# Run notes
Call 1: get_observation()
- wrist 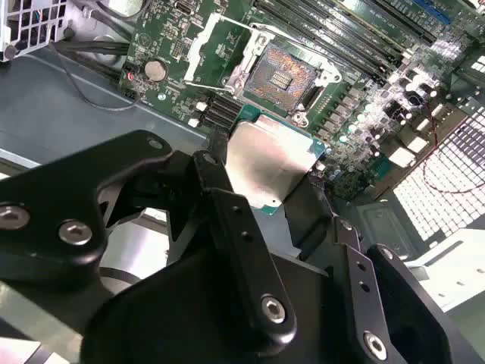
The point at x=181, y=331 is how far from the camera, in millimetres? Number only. 59
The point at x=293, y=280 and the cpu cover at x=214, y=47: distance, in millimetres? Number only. 253
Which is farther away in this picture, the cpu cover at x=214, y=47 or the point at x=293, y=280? cpu cover at x=214, y=47
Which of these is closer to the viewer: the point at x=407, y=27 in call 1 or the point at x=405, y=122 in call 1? point at x=407, y=27 in call 1
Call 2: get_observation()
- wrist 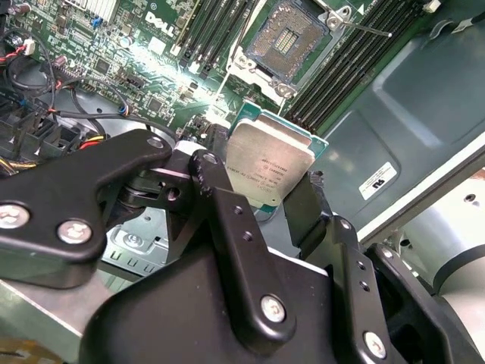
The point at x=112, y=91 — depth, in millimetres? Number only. 295
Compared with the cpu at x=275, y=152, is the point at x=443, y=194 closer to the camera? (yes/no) No
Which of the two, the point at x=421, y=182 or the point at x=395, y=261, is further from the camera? point at x=421, y=182
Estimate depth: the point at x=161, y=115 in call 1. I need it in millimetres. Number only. 319
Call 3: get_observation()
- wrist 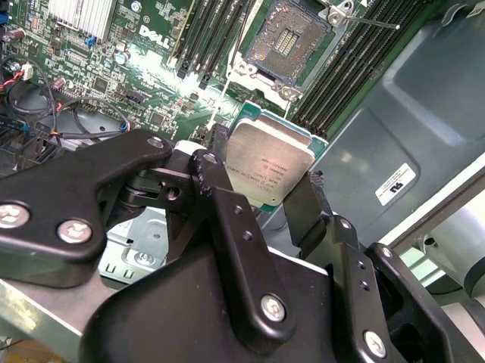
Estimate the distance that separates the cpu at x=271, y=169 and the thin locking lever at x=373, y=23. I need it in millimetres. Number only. 136
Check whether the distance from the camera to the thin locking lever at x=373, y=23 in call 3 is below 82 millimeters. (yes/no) No
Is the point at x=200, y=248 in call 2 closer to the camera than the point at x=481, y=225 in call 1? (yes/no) Yes
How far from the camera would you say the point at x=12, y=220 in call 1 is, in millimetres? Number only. 60
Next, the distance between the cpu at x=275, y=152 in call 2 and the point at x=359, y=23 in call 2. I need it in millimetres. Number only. 185
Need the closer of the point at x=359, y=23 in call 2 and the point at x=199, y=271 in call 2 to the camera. point at x=199, y=271 in call 2
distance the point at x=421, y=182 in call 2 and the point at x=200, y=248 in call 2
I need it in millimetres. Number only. 152
